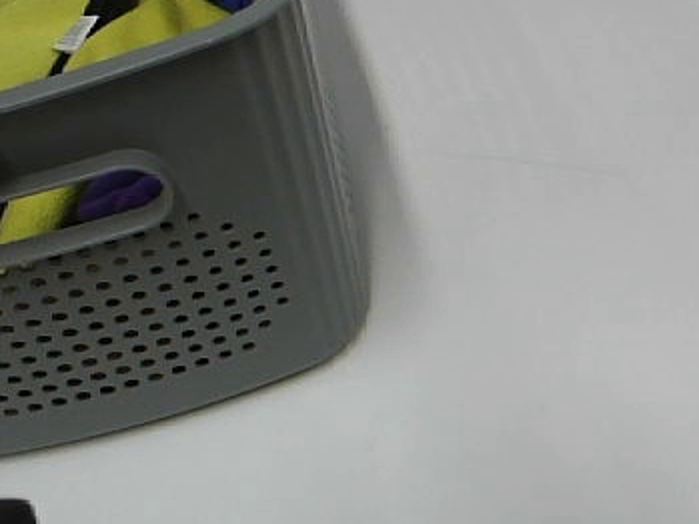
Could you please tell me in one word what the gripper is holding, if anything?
Nothing
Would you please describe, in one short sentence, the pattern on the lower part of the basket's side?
It has rows of small oval holes.
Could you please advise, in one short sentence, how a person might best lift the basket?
Hold it by the handle openings and keep it level so that nothing spills out.
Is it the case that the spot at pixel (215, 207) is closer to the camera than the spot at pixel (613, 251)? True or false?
True
